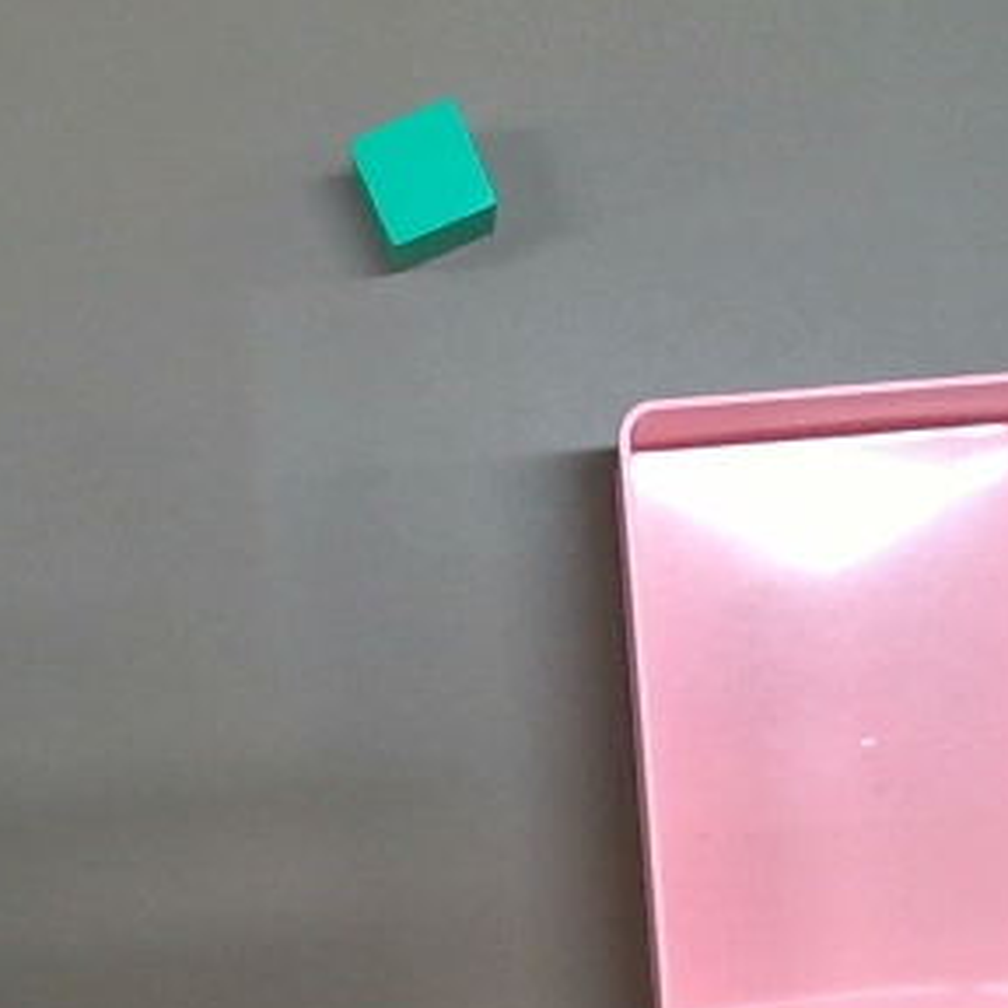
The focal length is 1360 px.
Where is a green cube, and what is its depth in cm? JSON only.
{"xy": [418, 166], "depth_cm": 57.4}
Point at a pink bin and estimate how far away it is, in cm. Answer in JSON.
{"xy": [932, 712], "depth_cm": 64.6}
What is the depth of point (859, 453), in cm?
63.3
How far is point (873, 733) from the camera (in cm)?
64.7
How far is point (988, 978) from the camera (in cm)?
66.0
